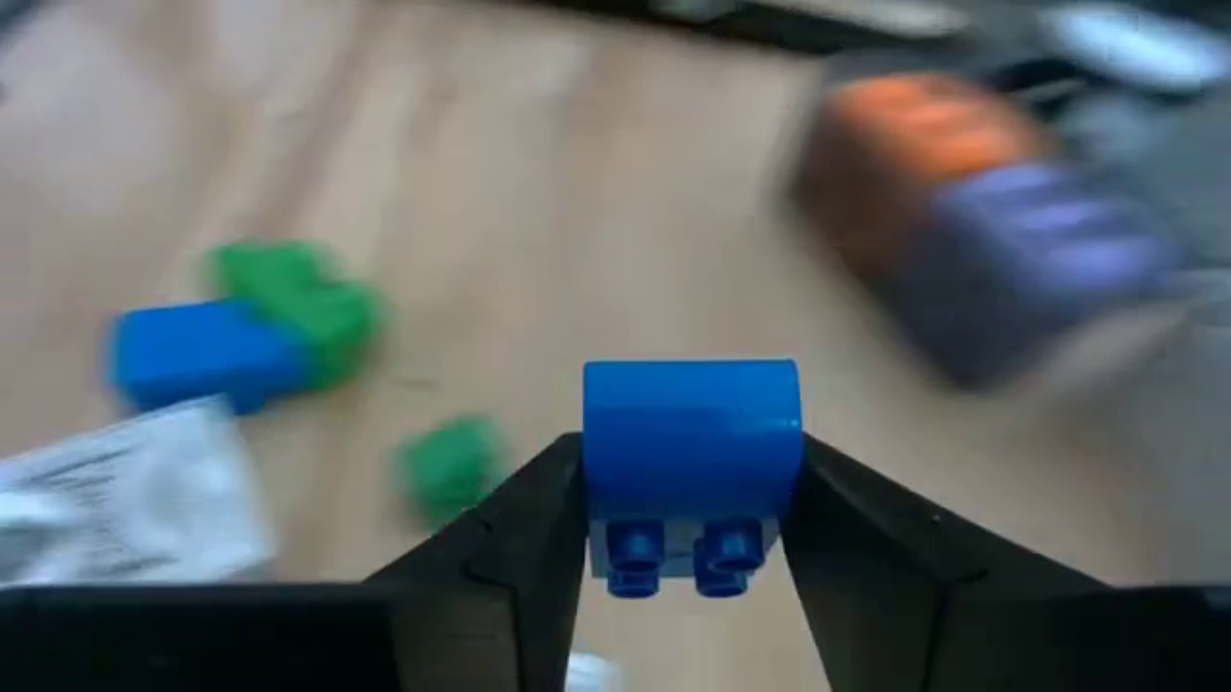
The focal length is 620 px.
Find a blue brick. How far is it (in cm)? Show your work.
Location: (691, 471)
Opposite edges: (585, 478), (797, 478)
Span in the image = 797 − 585 = 212 px
True span ≈ 3.1 cm
Distance from the camera = focal length × true span / span in the image = 620 × 3.1 / 212 = 9.1 cm
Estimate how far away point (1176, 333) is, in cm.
28.5
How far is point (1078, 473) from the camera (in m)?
0.292
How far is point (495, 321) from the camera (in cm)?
28.0
